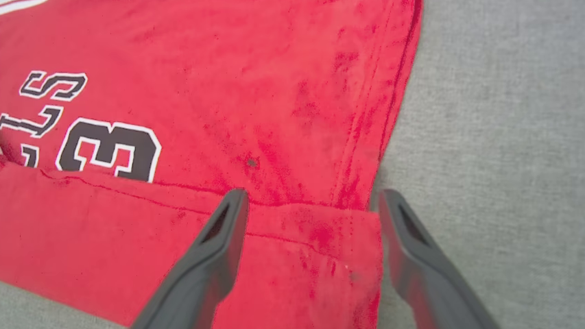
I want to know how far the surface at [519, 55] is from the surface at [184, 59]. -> 20.4 centimetres
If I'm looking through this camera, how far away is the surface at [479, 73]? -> 17.5 centimetres
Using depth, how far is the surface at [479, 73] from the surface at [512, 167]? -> 5.4 centimetres
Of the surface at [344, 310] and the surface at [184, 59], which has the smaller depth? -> The surface at [344, 310]
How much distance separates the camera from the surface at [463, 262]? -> 14.8 centimetres
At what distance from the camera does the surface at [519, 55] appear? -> 17.3 centimetres
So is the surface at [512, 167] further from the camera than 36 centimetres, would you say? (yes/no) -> No
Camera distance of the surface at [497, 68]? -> 17.3 centimetres
